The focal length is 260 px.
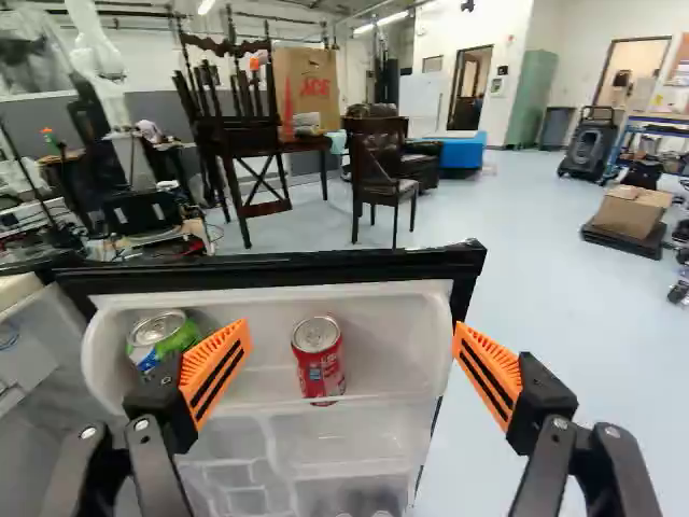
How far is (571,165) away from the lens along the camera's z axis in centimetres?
369.4

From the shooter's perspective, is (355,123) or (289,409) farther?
(355,123)

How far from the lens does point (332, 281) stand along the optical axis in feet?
0.931

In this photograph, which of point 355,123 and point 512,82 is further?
point 512,82

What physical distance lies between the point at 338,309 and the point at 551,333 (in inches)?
54.33

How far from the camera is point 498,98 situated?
569.1 centimetres

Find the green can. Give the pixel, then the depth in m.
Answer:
(163,339), 0.252 m

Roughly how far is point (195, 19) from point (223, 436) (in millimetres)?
8535

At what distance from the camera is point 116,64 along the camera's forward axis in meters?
1.294

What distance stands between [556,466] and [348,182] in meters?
3.977

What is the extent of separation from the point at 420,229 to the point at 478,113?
5.637 meters

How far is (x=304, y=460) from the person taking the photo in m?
0.405

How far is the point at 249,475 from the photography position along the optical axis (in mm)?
387

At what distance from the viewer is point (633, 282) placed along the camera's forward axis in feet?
5.182

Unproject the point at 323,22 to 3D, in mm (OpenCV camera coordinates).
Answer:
(-827, -6201, 6358)

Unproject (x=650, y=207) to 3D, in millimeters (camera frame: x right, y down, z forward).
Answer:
(2216, -461, 1876)

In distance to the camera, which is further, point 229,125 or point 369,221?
point 369,221

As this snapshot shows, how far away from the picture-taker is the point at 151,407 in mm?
100

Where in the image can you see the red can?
(320,361)
